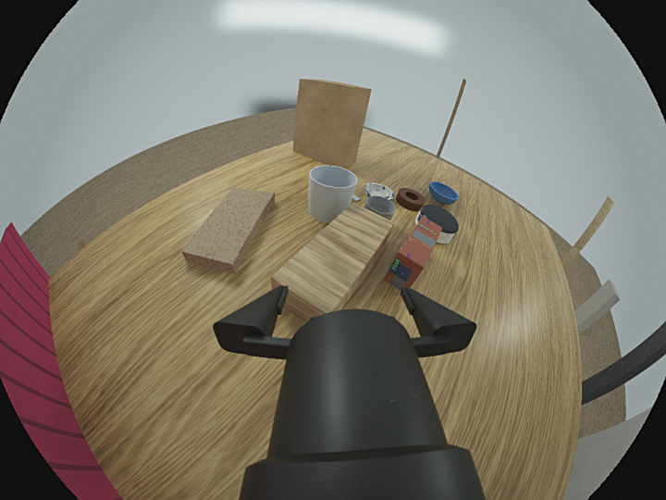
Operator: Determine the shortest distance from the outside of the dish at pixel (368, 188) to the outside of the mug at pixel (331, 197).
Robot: 6.0 centimeters
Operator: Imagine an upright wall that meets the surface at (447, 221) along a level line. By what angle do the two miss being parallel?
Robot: 90°
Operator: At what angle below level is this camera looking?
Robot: 45°
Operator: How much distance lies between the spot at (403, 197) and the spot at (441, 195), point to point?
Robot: 10.8 centimeters
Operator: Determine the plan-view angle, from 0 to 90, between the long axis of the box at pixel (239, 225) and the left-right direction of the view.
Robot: 83°
